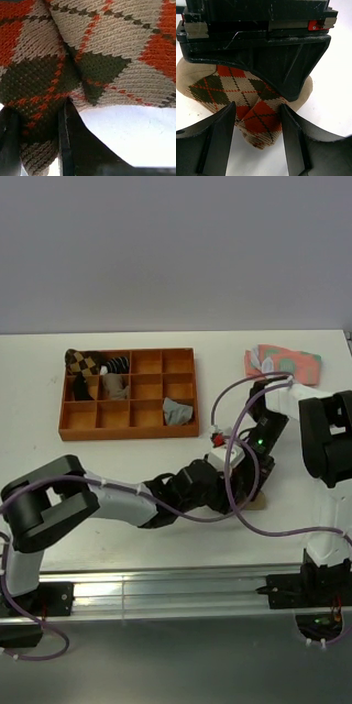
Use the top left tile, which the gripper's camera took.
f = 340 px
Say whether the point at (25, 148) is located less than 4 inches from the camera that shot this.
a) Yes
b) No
b
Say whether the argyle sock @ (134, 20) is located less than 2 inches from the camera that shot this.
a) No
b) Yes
a
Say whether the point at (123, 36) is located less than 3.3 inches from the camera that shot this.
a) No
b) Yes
a
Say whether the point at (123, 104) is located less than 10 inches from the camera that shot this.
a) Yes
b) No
a
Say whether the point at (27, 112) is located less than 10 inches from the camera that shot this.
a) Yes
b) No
a
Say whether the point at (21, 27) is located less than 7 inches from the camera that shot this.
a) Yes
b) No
a
